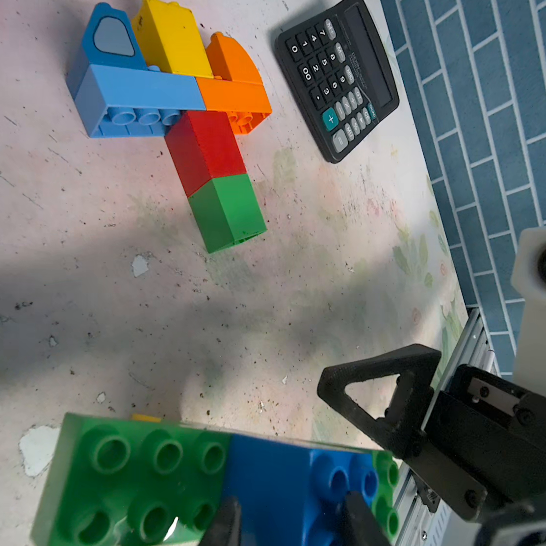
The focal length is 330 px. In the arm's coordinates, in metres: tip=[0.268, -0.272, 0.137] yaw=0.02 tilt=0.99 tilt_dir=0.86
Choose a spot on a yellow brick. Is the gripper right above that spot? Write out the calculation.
Yellow brick: pixel (162, 24)
Going straight down, the gripper lands at: (290, 497)
Offset right in the picture ≈ -0.016 m
Offset up in the picture ≈ 0.222 m
Picture right, in the arm's axes = (cos(yaw), sin(yaw)) = (cos(0.02), sin(0.02)) = (1.000, 0.020)
Picture up, in the arm's axes = (-sin(yaw), cos(yaw)) = (-0.020, 1.000)
Move = offset right × picture right + offset up × picture up = -0.016 × (1.000, 0.020) + 0.222 × (-0.020, 1.000) = (-0.020, 0.222) m
Target = tip + move = (0.268, -0.272) + (-0.020, 0.222) = (0.248, -0.050) m
Length of the move = √((-0.020)² + 0.222²) = 0.223 m
Lined up (within 0.02 m)? 0.223 ≥ 0.02, so no
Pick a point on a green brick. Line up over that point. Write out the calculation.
Green brick: pixel (133, 476)
Going straight down, the gripper lands at: (290, 497)
Offset right in the picture ≈ -0.035 m
Offset up in the picture ≈ 0.008 m
Picture right, in the arm's axes = (cos(yaw), sin(yaw)) = (cos(0.02), sin(0.02)) = (1.000, 0.020)
Picture up, in the arm's axes = (-sin(yaw), cos(yaw)) = (-0.020, 1.000)
Move = offset right × picture right + offset up × picture up = -0.035 × (1.000, 0.020) + 0.008 × (-0.020, 1.000) = (-0.035, 0.007) m
Target = tip + move = (0.268, -0.272) + (-0.035, 0.007) = (0.233, -0.265) m
Length of the move = √((-0.035)² + 0.007²) = 0.036 m
Lined up before moving (within 0.02 m)? 0.036 ≥ 0.02, so no
